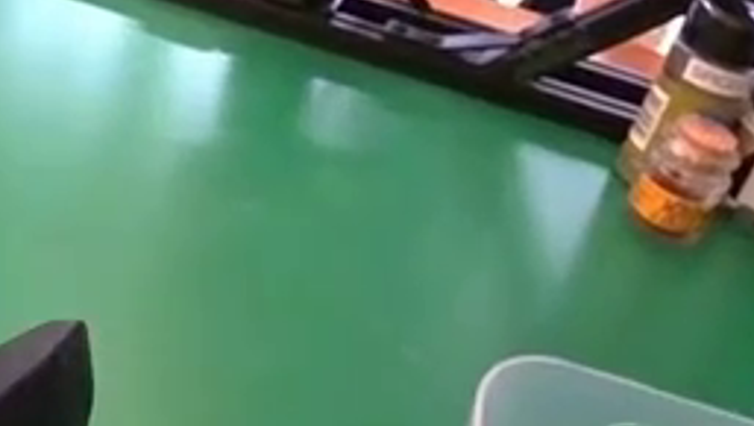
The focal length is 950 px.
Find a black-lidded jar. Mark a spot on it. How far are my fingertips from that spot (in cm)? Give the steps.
Where the fingertips would meet: pixel (407, 368), depth: about 11.0 cm
Black-lidded jar: pixel (711, 63), depth: about 46.6 cm
Ahead = object depth - fingertip depth = 46.6 - 11.0 = 35.6 cm
Right of the fingertips: about 18.3 cm
Down from the fingertips: about -8.7 cm
Total distance = sqrt(ahead^2 + right^2 + down^2) = sqrt(35.6^2 + 18.3^2 + (-8.7)^2) = 41.0 cm
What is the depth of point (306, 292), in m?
0.38
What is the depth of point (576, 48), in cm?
53.5
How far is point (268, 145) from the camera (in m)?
0.47
